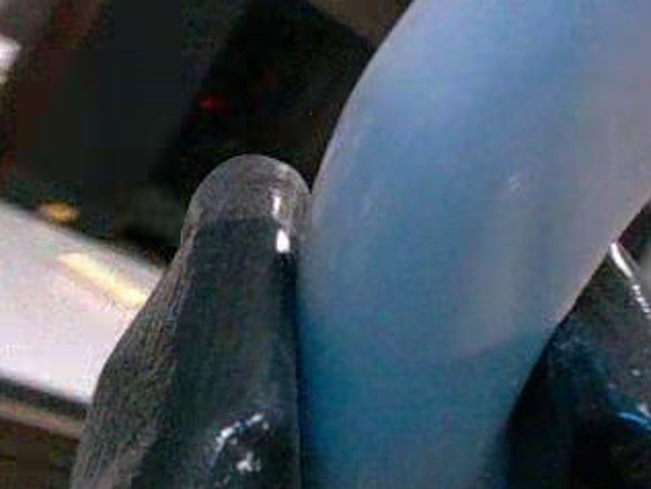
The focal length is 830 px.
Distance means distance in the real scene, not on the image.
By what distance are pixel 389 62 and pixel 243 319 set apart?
23 millimetres

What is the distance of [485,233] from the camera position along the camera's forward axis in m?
0.061

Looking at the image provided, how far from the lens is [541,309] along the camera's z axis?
64 mm

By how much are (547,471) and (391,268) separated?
0.020m

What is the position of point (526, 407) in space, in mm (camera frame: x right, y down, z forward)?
(16, 13, 69)

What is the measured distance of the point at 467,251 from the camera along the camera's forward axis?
62 mm

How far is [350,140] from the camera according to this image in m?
0.065

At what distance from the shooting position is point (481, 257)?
0.202 feet

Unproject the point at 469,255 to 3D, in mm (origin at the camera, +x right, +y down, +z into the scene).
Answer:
(10, 1, 62)

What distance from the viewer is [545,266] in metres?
0.062

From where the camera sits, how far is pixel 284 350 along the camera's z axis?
0.065 meters

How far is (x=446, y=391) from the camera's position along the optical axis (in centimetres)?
6.7

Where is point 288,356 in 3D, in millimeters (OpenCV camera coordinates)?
(-3, 8, 65)

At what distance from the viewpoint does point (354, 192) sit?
63mm
